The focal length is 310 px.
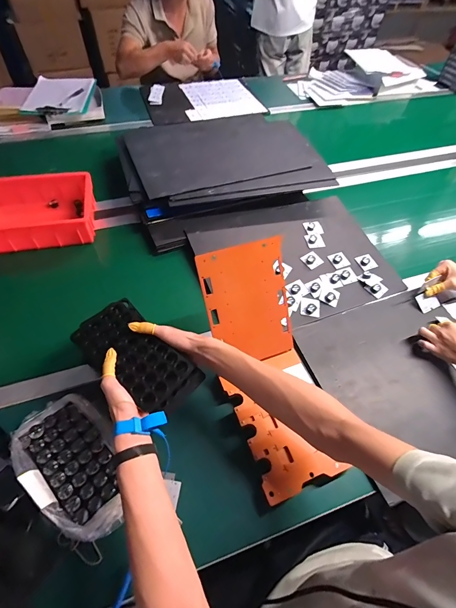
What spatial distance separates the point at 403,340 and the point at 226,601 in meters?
0.621

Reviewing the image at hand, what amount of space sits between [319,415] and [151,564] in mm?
272

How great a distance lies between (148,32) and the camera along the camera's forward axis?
1.289 m

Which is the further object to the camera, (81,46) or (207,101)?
(81,46)

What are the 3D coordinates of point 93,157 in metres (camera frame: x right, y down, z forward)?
(-0.528, -0.577, 1.231)

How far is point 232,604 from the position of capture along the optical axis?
1.900 ft

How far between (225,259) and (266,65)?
188.5 cm

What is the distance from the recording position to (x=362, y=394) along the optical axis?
629 mm

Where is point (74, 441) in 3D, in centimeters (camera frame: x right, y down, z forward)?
(-26.2, 23.5, 53.4)

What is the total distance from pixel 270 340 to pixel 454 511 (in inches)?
15.04

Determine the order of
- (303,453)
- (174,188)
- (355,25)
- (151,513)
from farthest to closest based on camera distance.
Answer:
(355,25), (174,188), (303,453), (151,513)

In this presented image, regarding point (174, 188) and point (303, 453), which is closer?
point (303, 453)

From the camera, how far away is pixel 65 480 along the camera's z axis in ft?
1.640

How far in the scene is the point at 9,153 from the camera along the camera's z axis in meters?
1.114

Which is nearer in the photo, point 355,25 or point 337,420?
point 337,420

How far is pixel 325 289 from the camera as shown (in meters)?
0.759

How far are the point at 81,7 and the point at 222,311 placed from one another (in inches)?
90.37

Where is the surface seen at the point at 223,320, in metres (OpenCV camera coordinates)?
(-0.007, 0.031, 0.578)

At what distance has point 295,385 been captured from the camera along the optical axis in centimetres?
47.4

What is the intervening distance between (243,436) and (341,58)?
2434 mm

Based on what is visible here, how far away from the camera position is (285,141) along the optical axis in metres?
0.958

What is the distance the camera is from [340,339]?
2.277 feet

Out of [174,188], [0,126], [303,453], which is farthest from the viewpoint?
[0,126]
